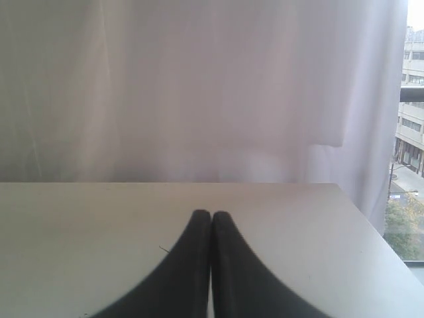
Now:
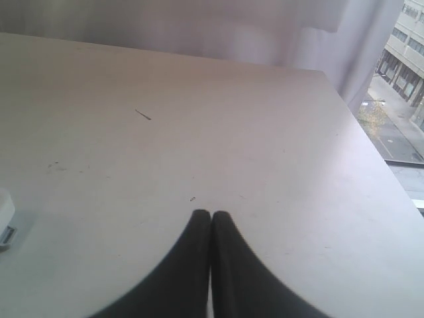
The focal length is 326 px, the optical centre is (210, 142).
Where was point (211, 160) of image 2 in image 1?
hidden
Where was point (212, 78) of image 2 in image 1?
[230, 203]
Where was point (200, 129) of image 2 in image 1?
hidden
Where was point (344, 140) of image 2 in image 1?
[370, 258]
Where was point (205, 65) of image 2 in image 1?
[222, 191]
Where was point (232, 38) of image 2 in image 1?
[244, 162]
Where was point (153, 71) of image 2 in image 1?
[174, 203]
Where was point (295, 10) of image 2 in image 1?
[298, 133]
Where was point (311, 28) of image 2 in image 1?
[316, 146]
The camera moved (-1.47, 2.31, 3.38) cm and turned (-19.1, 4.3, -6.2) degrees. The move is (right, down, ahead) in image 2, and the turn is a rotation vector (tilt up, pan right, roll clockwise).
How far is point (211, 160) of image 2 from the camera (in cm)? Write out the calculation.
In image 1: hidden, so can't triangulate
Depth by eye ≈ 39.5 cm
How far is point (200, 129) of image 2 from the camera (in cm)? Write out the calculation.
In image 1: hidden, so can't triangulate
Depth by eye ≈ 44.8 cm
